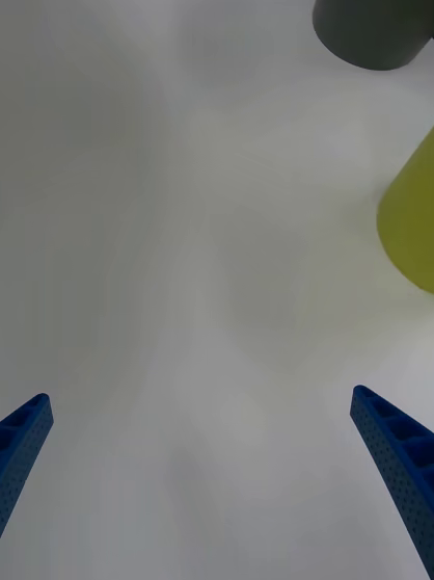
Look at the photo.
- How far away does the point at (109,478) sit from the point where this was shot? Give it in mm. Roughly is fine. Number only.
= 337
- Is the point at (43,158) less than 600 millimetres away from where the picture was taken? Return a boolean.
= true
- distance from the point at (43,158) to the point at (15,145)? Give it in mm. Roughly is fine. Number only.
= 35
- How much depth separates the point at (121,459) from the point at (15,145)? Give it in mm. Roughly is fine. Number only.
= 84
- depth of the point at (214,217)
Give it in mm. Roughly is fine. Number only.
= 437
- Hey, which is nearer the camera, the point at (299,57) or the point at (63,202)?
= point at (63,202)
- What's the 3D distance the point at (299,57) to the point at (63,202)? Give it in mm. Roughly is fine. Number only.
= 368
